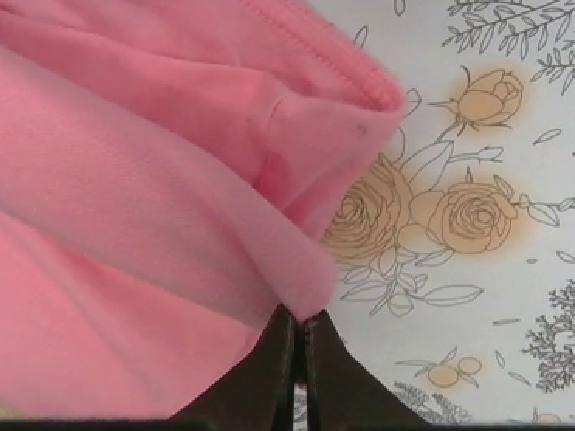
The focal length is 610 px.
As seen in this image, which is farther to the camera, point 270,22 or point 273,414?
point 270,22

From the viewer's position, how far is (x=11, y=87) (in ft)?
0.46

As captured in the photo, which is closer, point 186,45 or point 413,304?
point 186,45

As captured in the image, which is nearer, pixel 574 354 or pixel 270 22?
pixel 270 22

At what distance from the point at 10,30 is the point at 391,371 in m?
0.17

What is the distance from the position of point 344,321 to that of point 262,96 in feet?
0.30

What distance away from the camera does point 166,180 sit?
0.469 feet

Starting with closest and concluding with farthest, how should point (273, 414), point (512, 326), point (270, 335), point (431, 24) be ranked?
point (273, 414) < point (270, 335) < point (431, 24) < point (512, 326)

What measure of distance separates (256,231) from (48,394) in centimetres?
12.0

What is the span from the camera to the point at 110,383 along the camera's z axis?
21.1 centimetres

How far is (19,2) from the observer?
7.19 inches

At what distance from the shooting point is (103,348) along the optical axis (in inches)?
8.01

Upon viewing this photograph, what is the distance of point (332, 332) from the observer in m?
0.12

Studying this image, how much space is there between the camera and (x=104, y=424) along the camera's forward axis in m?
0.03

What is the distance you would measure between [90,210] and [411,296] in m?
0.12

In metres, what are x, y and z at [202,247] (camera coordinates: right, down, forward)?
(-0.021, 0.008, 0.149)

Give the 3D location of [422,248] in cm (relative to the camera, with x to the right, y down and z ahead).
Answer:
(4.6, 1.1, 20.7)

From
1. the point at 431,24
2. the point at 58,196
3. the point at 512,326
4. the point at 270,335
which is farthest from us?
the point at 512,326

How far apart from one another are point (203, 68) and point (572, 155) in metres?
0.12

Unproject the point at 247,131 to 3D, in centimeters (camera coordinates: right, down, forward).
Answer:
(-1.2, -2.4, 17.9)

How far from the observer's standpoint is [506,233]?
0.20 m

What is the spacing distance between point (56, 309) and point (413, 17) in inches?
5.71

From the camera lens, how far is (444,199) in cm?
19.8
